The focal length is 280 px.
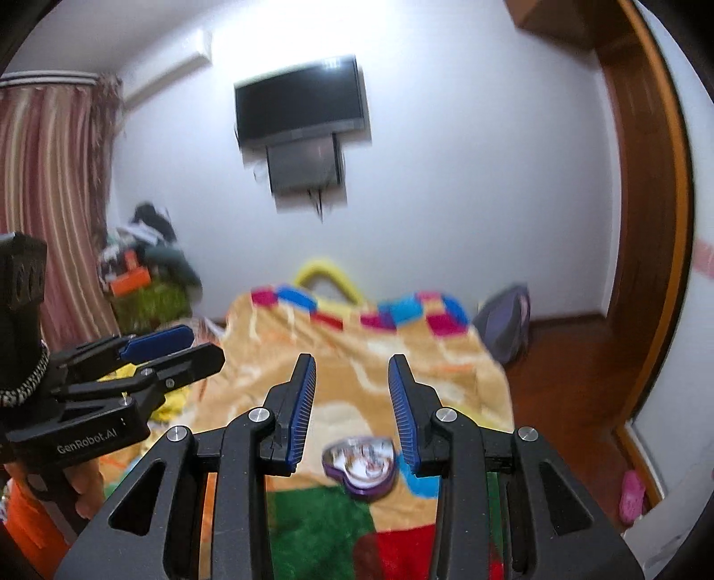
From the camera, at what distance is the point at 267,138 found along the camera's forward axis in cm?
129.8

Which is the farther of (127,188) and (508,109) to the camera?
(127,188)

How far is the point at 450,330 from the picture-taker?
76.2 cm

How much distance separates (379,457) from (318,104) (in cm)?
151.5

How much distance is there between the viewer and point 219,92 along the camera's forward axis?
126.5cm

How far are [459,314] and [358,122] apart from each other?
1.078 metres

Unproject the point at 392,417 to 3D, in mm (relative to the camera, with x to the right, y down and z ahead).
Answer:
(74, 202, 421)

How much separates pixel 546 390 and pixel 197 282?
7.375ft

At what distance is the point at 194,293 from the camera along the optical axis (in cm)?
182.0

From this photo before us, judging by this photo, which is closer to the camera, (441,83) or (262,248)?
(441,83)

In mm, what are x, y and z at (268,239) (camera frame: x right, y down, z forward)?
(-475, -338, 1598)

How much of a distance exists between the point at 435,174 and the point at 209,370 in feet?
4.858

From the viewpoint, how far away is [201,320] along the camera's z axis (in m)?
1.170

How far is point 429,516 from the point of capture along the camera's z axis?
23.3cm

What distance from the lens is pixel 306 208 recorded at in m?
1.501

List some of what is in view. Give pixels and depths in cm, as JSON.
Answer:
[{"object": "wall TV", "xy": [301, 103], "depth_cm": 120.3}]

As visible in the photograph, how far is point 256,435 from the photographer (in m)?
0.070

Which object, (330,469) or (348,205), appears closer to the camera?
(330,469)
